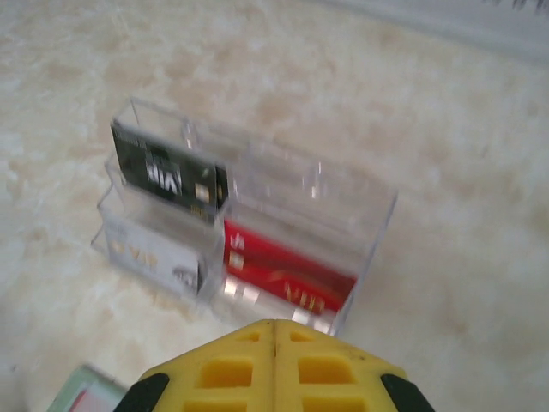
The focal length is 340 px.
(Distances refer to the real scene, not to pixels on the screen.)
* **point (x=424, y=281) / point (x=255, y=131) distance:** 215 millimetres
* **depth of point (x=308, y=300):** 223 millimetres
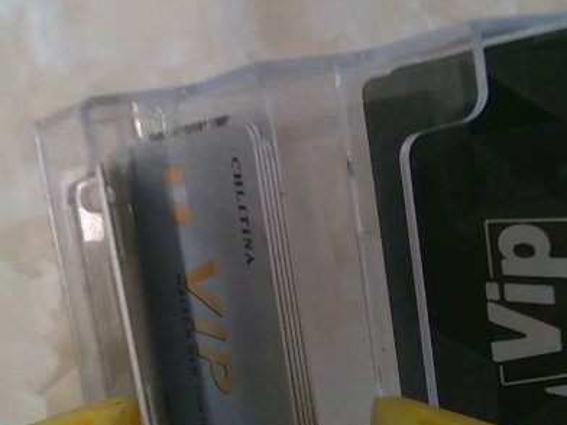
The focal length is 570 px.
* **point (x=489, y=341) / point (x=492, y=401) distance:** 11 millimetres
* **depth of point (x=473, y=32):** 90 millimetres
